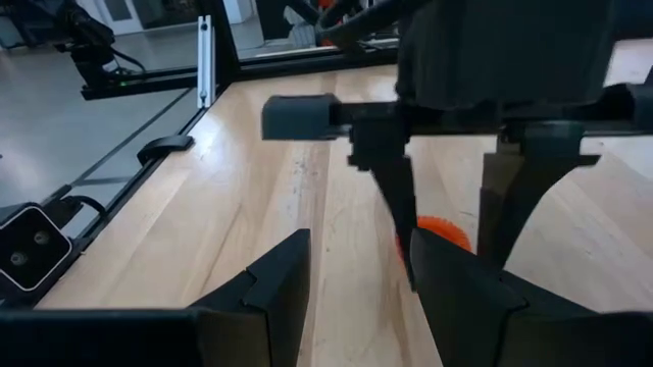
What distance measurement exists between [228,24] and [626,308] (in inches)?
22.38

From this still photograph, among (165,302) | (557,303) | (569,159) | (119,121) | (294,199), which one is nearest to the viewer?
(557,303)

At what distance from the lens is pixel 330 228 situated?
0.234m

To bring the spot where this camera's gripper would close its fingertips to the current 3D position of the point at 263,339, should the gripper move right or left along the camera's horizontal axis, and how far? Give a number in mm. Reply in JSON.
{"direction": "left", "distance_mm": 21}

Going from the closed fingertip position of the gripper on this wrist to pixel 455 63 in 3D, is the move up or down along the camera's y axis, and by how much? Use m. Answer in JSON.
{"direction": "up", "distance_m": 0.051}

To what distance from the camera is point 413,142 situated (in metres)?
0.320

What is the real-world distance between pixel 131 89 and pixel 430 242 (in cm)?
64.1

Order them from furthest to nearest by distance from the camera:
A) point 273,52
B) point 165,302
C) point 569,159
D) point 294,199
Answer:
point 273,52, point 294,199, point 165,302, point 569,159

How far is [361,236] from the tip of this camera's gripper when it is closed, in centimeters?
11.7

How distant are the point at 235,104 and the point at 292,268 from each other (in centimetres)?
44.1

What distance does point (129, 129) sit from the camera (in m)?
2.481

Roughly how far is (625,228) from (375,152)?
17.5 centimetres

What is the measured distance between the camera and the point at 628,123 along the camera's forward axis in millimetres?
127

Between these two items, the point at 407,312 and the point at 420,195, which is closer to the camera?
the point at 407,312

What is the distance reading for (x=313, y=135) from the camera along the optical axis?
0.144 meters

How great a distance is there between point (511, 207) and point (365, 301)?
0.089 m

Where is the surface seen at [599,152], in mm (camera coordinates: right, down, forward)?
(221, -27, 267)

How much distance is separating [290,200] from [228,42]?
0.381 m

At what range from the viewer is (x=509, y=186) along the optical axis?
14.3 cm

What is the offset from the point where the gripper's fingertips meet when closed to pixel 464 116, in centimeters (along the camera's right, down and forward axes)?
(4.8, -4.8, 3.1)

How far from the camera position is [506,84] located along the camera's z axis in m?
0.086

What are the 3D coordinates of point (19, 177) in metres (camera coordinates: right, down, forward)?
(-1.906, -0.051, 2.033)

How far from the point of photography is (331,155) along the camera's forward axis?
0.318m

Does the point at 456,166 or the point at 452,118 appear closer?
the point at 452,118

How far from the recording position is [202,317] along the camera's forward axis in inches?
1.38

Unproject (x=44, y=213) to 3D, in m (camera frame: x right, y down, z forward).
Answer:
(-0.191, 0.018, 0.221)

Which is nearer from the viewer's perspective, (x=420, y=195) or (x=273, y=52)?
(x=420, y=195)
